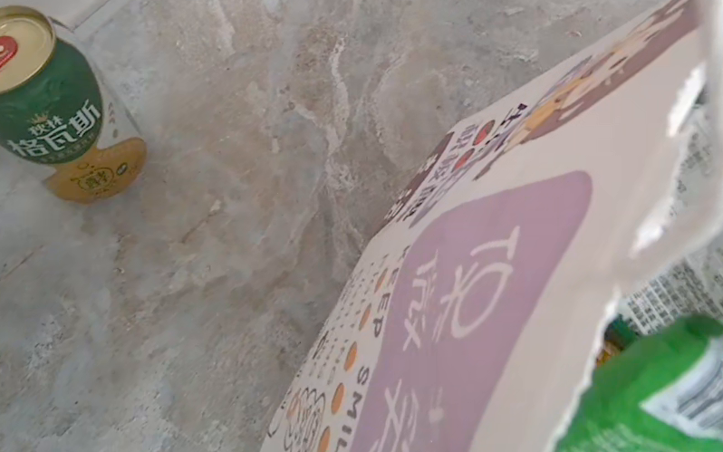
From the camera, how far is the green-and-gold can at (39, 100)? I need it in centimetres. Reply in plain English.
It's 33.3 cm away.
What is the true 3D distance from the spot at (43, 91) to the green-and-gold can at (39, 100)? I need it in centimetres. Reply in plain English.
Somewhere around 0.5 cm.
Range to the spot at (3, 233)? I need it in centimetres. Reply in plain English.
It's roughly 42.8 cm from the lens.
the spot at (540, 438) or the spot at (232, 158) nearer to camera
Reply in plain English.
The spot at (540, 438) is closer.
Quick one: depth of the spot at (43, 91)? I need it in centimetres. Reply in plain English.
Approximately 33.2 cm.
how far away is the spot at (13, 287) from the camera in this shot
I need it in centimetres. Reply in plain English.
Somewhere near 41.3 cm.
I want to know how far the spot at (33, 14) is from the camera. I need it in centimetres. Reply in plain English.
Looks like 33.9 cm.
What's the z-distance of the spot at (142, 47) from the camera? I need it in centimetres. Reply in plain English.
Somewhere near 47.2 cm.
